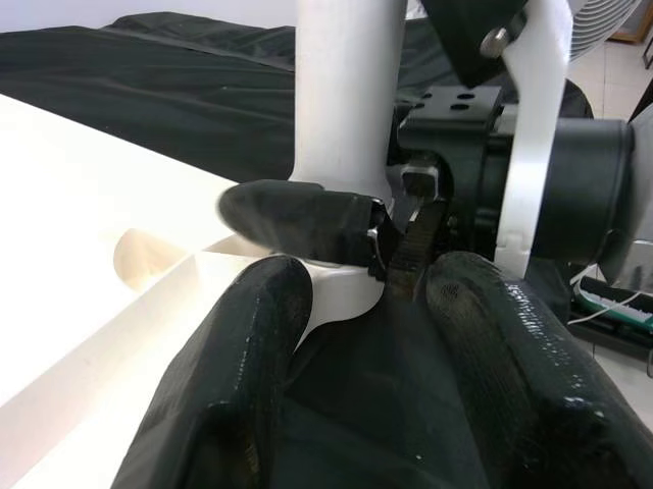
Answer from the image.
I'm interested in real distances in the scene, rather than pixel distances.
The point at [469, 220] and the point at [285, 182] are 6.1 centimetres apart.
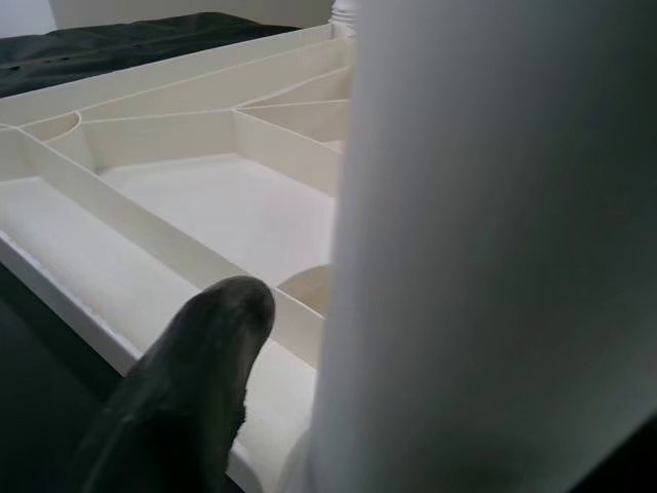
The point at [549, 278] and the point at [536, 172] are 2.6 centimetres apart.
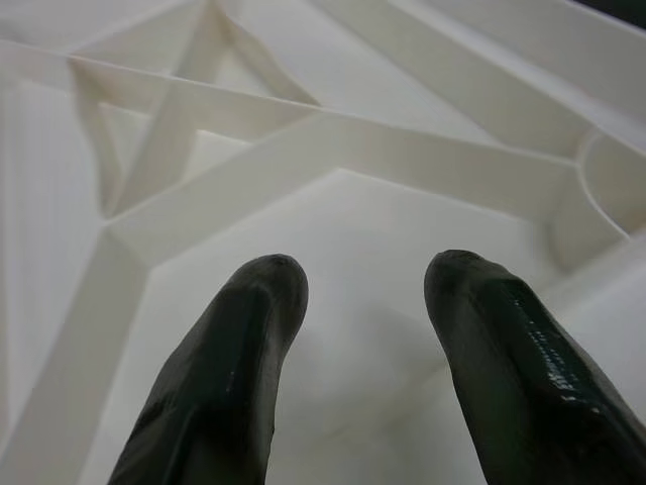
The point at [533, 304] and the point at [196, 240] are 12.8 centimetres apart.
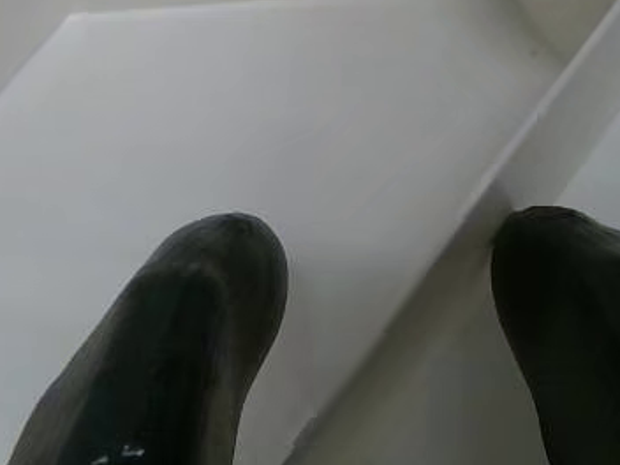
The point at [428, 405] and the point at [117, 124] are 10.4 centimetres apart.
